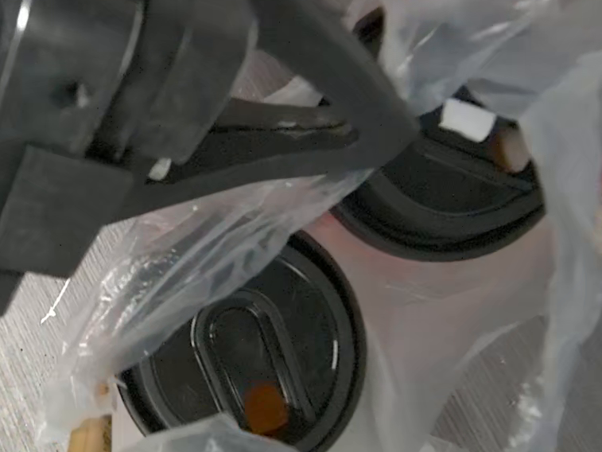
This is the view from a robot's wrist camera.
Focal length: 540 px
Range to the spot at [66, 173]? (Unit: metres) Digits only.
0.065
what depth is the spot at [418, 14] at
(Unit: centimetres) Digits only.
14.3
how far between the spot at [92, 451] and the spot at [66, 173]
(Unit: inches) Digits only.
2.1
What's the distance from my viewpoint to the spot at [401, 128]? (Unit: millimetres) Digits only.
139
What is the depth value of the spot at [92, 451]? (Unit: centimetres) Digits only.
9.3
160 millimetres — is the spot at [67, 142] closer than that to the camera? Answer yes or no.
Yes
